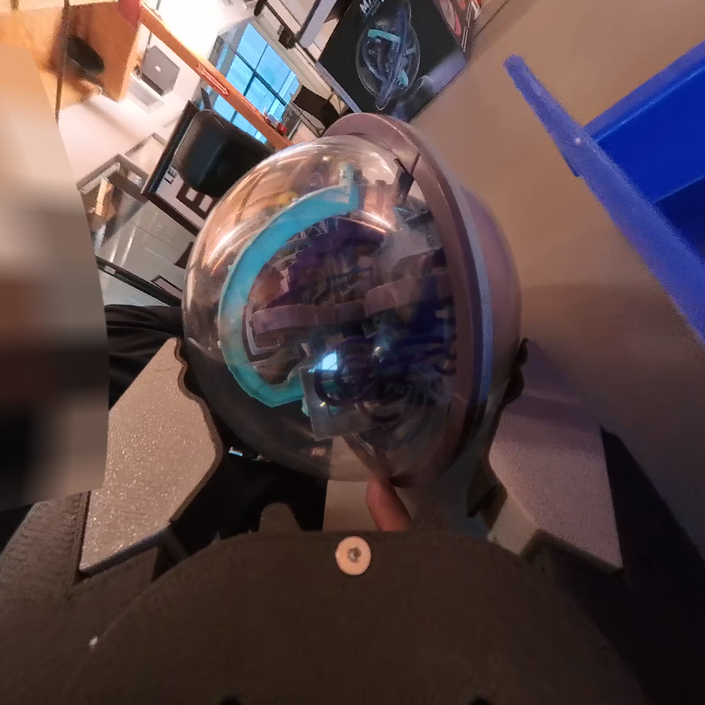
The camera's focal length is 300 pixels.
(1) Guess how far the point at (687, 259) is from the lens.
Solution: Roughly 4.2 centimetres
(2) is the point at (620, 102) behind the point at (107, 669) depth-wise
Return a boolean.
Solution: True
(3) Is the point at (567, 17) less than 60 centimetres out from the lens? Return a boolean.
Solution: True
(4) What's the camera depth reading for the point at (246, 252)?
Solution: Roughly 10.1 centimetres
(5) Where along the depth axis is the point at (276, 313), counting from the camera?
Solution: Roughly 9.9 centimetres
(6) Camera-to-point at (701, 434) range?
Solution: Roughly 10.1 centimetres
